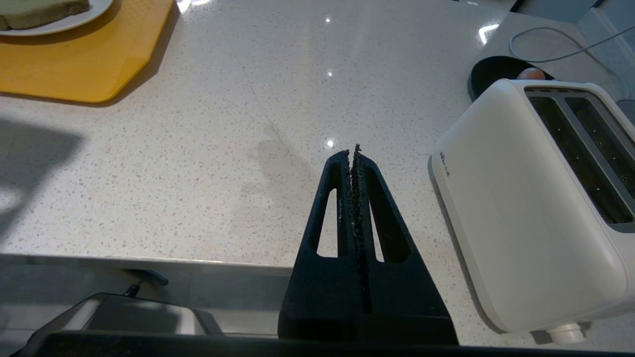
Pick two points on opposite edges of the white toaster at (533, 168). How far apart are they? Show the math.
Physical span ≈ 24.0 cm
Endpoints: (533, 81), (533, 329)
Span in pixels = 329 - 81 = 248 px
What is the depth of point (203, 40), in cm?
49.2
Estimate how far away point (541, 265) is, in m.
0.275
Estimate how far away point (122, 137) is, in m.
0.382
